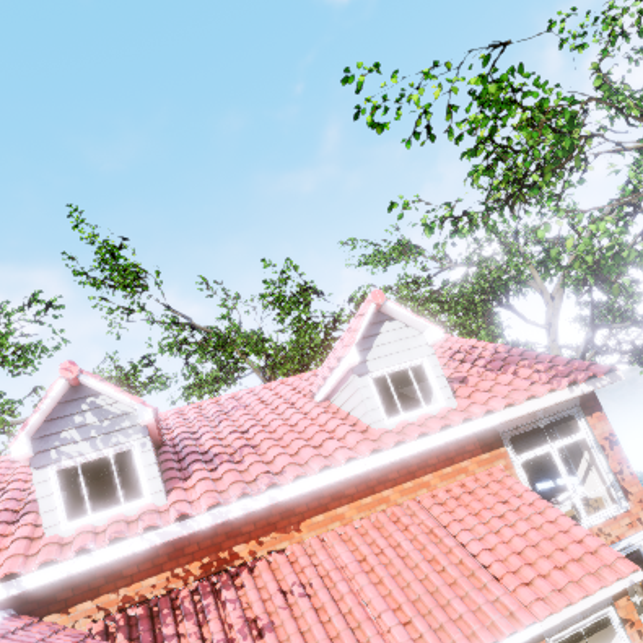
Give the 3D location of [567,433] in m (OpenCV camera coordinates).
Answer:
(6.04, 2.84, 12.52)

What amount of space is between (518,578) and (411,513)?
7.46 feet

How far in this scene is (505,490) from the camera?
956 cm

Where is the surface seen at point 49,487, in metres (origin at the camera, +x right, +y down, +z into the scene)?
(-4.49, 2.80, 8.36)

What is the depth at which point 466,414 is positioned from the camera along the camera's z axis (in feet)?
32.9

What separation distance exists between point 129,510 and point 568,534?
7406mm

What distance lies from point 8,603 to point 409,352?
8.31m

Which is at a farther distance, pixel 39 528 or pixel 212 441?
pixel 212 441

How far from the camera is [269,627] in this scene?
722cm

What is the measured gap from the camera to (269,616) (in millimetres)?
7479

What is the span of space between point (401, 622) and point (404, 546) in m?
1.48

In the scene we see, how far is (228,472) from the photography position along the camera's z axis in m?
9.25

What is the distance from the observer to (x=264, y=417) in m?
12.0

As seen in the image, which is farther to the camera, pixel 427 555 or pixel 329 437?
pixel 329 437

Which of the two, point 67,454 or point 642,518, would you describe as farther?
point 642,518

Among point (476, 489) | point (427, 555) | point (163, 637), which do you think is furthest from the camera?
point (476, 489)

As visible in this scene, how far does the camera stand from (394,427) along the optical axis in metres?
10.2

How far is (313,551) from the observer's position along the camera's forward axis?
28.5ft

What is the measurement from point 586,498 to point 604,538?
1.70m

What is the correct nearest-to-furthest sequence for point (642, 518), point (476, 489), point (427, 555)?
point (427, 555) < point (476, 489) < point (642, 518)

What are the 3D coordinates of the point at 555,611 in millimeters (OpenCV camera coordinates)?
(3349, 4167, 6998)

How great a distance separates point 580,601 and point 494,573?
1227mm

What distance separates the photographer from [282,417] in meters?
11.9
